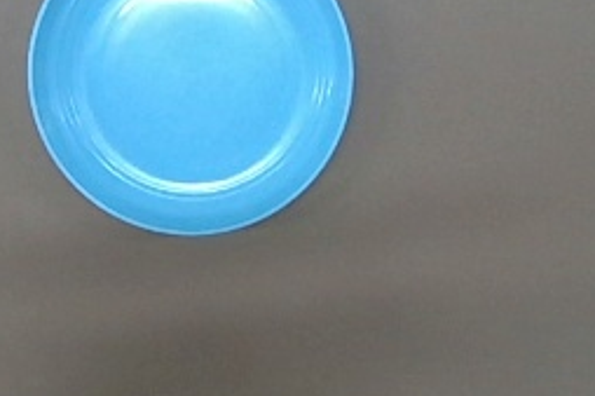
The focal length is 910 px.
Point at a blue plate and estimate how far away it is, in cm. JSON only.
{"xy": [190, 71], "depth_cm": 57.2}
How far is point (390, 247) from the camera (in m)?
0.592
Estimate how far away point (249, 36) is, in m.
0.570
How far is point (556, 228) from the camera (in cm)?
59.3
